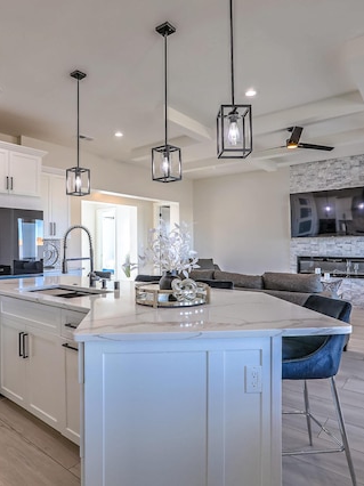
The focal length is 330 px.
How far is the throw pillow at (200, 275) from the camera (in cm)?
404.7
